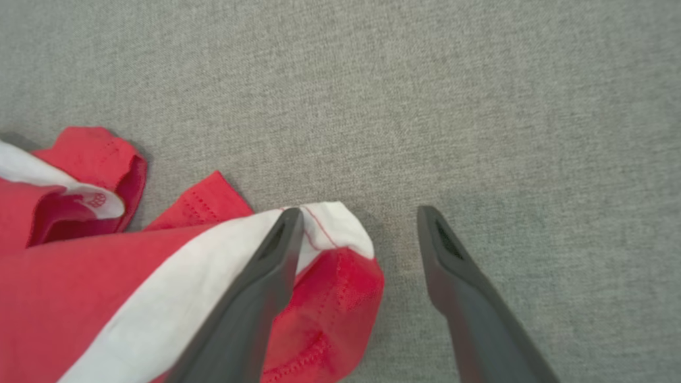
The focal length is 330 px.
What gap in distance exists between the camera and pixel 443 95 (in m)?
0.126

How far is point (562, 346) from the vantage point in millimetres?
112

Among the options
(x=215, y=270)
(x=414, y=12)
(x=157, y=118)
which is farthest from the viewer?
(x=157, y=118)

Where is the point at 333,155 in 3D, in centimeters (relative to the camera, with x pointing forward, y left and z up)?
(13.5, 0.3, 1.5)

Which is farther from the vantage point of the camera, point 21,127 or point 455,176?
point 21,127

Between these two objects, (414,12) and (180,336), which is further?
(414,12)

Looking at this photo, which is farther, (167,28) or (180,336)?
(167,28)

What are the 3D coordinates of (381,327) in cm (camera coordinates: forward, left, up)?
(12.7, -1.6, -5.3)

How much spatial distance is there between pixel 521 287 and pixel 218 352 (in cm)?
10.4

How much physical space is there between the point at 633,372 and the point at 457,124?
107 mm

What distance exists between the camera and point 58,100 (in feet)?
0.577

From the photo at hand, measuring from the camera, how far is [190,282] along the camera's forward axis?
10.4 cm

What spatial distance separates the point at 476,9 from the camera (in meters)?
0.125

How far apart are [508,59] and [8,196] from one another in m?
0.194

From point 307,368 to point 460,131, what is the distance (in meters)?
0.107

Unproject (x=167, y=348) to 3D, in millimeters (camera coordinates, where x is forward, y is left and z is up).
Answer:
(106, 56, -51)

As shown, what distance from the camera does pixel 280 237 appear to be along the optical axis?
95 mm

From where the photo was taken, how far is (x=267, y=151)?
14.2cm

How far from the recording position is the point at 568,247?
11.3cm

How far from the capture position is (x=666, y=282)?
0.106 m

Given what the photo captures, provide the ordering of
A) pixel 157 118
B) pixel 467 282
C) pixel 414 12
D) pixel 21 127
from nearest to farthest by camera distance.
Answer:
pixel 467 282
pixel 414 12
pixel 157 118
pixel 21 127

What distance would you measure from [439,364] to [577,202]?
78 mm

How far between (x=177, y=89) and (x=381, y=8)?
0.101 m
